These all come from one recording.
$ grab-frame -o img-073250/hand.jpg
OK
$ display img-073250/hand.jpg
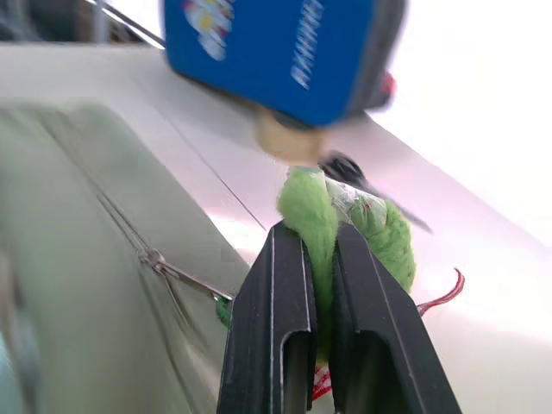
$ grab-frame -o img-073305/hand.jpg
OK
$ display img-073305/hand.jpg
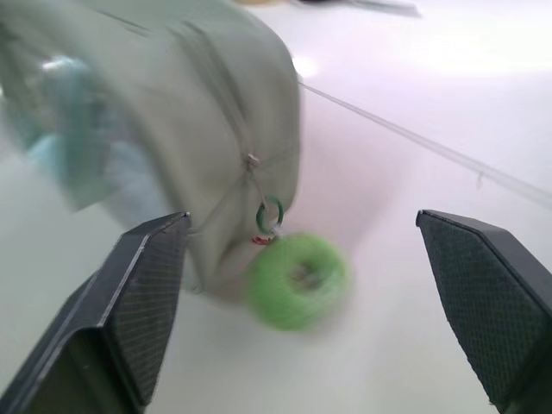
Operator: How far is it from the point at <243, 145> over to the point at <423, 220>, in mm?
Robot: As the crow flies, the point at <243, 145> to the point at <423, 220> is 83 millimeters.
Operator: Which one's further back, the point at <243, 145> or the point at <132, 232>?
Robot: Checking the point at <243, 145> against the point at <132, 232>, the farther from the camera turns out to be the point at <243, 145>.
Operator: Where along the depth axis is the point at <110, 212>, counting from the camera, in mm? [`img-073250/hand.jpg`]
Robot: In camera coordinates, the point at <110, 212> has a depth of 279 millimeters.
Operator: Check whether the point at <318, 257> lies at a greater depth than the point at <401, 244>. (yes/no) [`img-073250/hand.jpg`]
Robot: No.
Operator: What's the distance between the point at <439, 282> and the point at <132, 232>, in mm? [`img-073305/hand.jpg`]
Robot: A string stretched from the point at <439, 282> to the point at <132, 232> would measure 79 millimeters.
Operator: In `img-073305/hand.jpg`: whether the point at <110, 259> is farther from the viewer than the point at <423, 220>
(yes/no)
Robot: No.
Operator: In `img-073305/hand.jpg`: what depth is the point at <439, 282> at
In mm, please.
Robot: The camera sees the point at <439, 282> at a depth of 90 millimeters.
